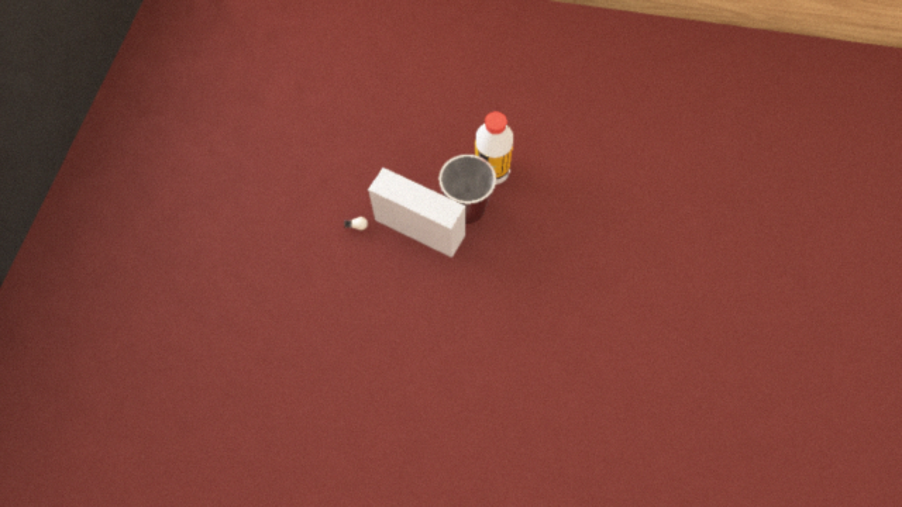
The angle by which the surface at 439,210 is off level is 0°.
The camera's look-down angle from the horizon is 65°.
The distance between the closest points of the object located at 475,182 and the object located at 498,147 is 11 mm.
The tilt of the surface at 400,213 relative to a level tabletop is 89°.
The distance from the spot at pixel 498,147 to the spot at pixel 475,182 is 77 mm.
